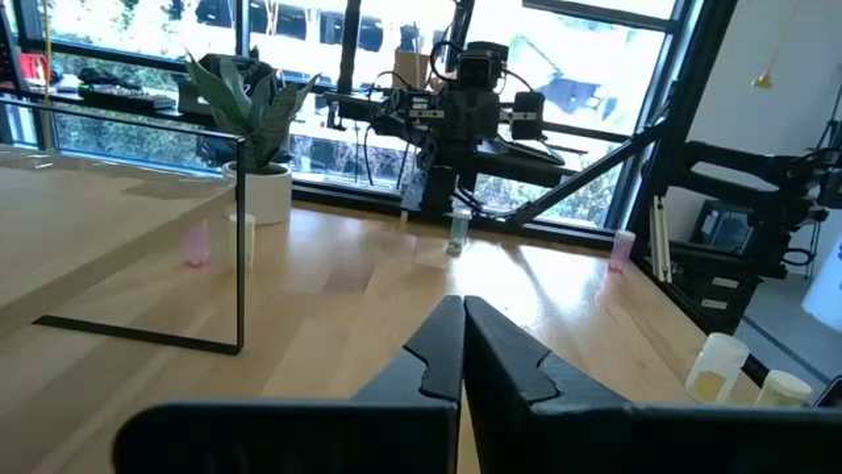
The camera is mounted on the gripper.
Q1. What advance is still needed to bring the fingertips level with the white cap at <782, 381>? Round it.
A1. Still 0.18 metres.

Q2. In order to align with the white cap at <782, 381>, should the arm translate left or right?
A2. I'd say right.

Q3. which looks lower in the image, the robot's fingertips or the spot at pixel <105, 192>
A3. In the image, the robot's fingertips appear lower than the spot at pixel <105, 192>.

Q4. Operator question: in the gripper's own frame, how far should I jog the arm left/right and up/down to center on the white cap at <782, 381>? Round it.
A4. Move 0.28 metres right and 0.17 metres down.

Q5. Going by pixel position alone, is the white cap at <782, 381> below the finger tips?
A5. Yes.

